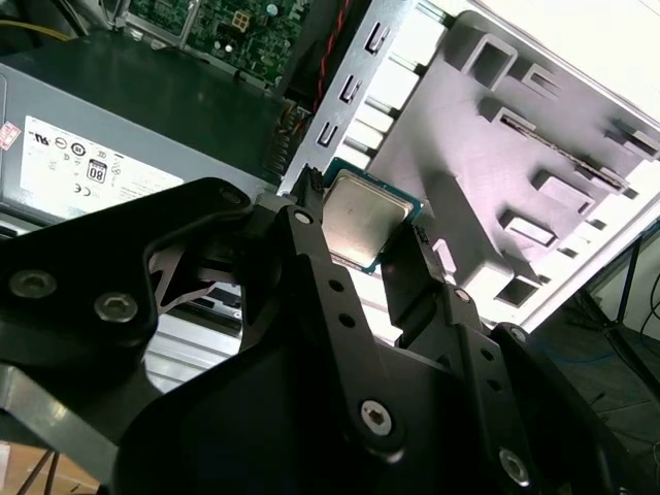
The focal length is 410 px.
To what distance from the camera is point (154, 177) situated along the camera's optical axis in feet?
0.69

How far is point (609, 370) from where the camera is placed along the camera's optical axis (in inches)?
72.60

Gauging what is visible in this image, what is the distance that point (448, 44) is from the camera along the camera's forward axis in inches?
12.38

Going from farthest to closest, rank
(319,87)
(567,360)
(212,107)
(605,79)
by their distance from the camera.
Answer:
(567,360), (605,79), (212,107), (319,87)

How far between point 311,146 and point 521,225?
286 millimetres

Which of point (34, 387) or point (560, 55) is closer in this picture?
point (34, 387)

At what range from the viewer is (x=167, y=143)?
0.661 feet

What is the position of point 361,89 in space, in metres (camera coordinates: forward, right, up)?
(0.171, 0.014, 0.066)

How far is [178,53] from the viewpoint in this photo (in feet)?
0.99

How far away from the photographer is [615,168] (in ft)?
1.22

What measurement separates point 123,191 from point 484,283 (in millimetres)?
223

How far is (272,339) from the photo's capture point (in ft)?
0.26

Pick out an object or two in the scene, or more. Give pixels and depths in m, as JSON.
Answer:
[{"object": "chip", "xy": [367, 216], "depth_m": 0.151}]

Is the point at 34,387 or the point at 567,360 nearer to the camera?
the point at 34,387

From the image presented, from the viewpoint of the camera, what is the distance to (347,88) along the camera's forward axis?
172 millimetres

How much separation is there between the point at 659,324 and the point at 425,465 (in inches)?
74.64

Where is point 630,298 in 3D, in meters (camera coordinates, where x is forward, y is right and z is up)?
(1.426, 1.066, -0.188)

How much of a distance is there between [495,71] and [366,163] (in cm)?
13.0
